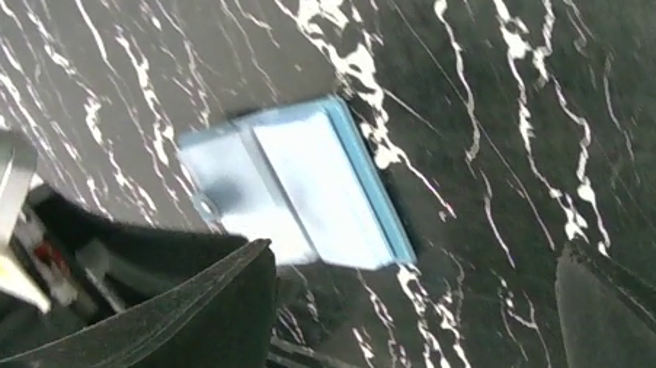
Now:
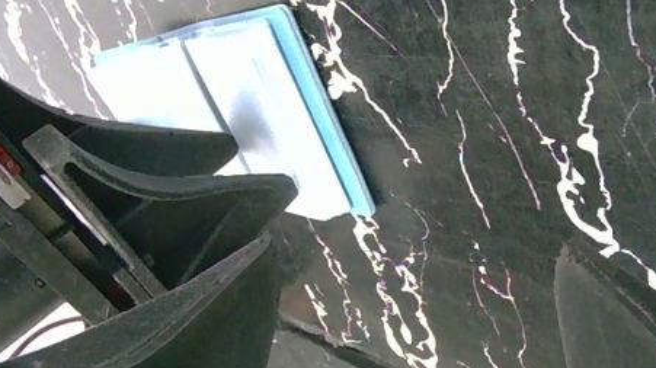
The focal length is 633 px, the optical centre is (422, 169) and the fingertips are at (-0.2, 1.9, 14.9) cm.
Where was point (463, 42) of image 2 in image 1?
[485, 121]
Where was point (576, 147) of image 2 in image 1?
[578, 197]
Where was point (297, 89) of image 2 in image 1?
[349, 162]
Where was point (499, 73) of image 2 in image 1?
[515, 143]
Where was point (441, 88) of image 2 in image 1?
[470, 155]
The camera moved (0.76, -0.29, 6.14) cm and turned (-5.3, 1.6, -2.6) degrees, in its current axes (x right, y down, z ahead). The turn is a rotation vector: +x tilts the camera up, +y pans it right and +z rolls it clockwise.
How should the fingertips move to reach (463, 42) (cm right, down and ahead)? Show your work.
In image 1: (485, 121)
Lens distortion: small
With the camera's turn undone = (485, 121) rotated by (5.3, -1.6, 2.6) degrees = (471, 64)
Disparity in y = 64 − 42 = 22 px
Pixels from centre = 64 − 169 = -105 px
Depth = (focal length × move down − pixels from centre × move ahead) / disparity = (633 × (-0.29) − (-105) × 6.14) / 22 = (-183.57 − (-644.7)) / 22 = 461.13 / 22 = 21.0 cm
Right of the camera = (x − centre x) × depth / focal length = (463 − 422) × 21.0 / 633 = 1.4 cm
Down from the camera = (y − centre y) × depth / focal length = (42 − 169) × 21.0 / 633 = -4.2 cm
Offset = (right, down, depth) − fingertips = (1.4, -4.2, 21.0) − (-0.2, 1.9, 14.9) = (1.6, -6.1, 6.1) cm
Between the fingers? no
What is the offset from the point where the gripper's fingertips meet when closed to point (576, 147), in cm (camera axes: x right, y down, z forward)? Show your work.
In image 1: (578, 197)
Lens distortion: small
With the camera's turn undone = (578, 197) rotated by (5.3, -1.6, 2.6) degrees = (559, 145)
Disparity in x = 559 − 576 = -17 px
Pixels from centre = 559 − 422 = 137 px
Depth = (focal length × move right − pixels from centre × move ahead) / disparity = (633 × 0.76 − 137 × 6.14) / (-17) = (481.08 − 841.18) / (-17) = -360.1 / (-17) = 21.2 cm
Right of the camera = (x − centre x) × depth / focal length = (576 − 422) × 21.2 / 633 = 5.2 cm
Down from the camera = (y − centre y) × depth / focal length = (147 − 169) × 21.2 / 633 = -0.7 cm
Offset = (right, down, depth) − fingertips = (5.2, -0.7, 21.2) − (-0.2, 1.9, 14.9) = (5.4, -2.6, 6.3) cm
Between the fingers? no
